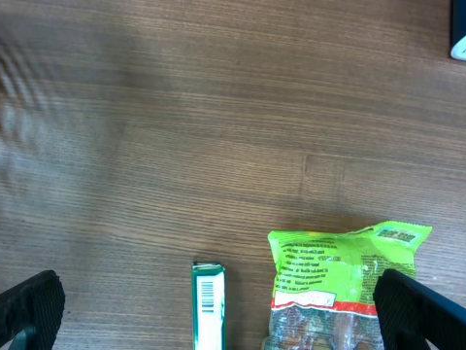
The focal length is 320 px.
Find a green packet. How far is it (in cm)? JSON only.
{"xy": [208, 271], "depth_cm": 23.3}
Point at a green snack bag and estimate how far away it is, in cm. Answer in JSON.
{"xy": [331, 263], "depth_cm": 24.1}
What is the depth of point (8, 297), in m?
0.074
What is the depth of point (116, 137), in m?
0.272
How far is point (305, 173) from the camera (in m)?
0.285
